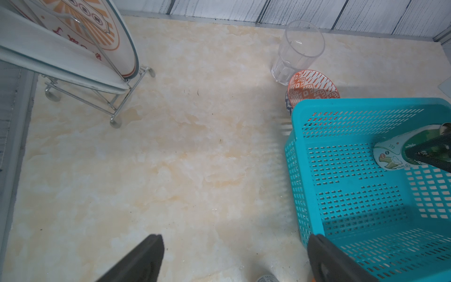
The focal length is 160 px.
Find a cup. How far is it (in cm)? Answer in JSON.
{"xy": [293, 62], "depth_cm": 30.7}
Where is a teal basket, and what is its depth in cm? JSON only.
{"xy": [381, 213], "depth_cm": 33.5}
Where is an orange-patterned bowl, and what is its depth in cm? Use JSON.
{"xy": [309, 84], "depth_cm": 33.4}
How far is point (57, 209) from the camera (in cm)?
23.8
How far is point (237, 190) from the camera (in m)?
0.29
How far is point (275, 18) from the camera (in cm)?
41.5
